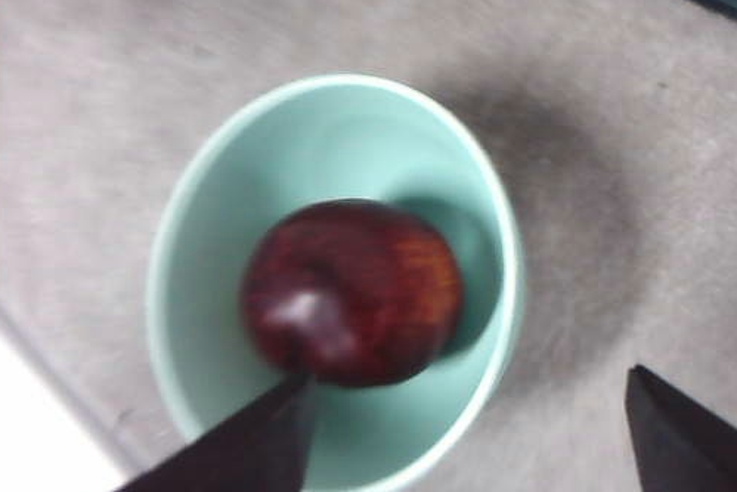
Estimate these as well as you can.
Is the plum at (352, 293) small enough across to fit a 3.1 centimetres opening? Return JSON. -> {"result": false}
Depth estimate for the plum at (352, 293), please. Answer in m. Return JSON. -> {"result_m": 0.183}
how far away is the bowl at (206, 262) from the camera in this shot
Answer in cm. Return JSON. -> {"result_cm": 20.9}
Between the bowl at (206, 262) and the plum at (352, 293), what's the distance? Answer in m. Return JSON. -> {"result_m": 0.057}
